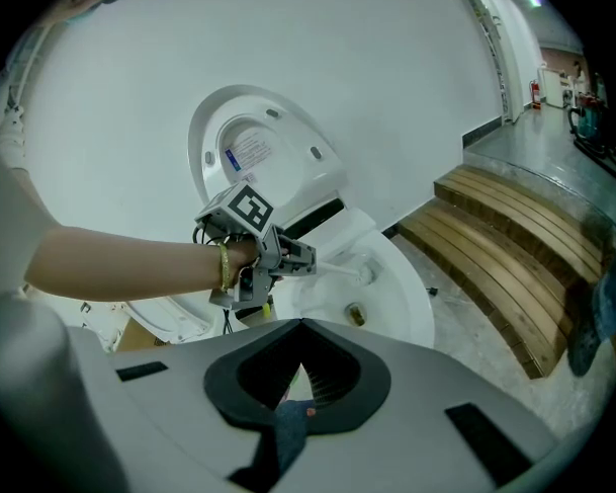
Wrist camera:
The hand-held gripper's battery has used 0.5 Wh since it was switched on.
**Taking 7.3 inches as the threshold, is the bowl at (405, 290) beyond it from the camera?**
yes

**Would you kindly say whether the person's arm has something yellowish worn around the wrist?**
Yes, it does.

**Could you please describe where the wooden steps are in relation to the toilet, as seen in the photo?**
The wooden steps are to the right of the toilet.

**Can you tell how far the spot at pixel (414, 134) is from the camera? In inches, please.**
22.7

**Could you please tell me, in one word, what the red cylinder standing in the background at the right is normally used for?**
Firefighting

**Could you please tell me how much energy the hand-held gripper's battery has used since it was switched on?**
0.5 Wh

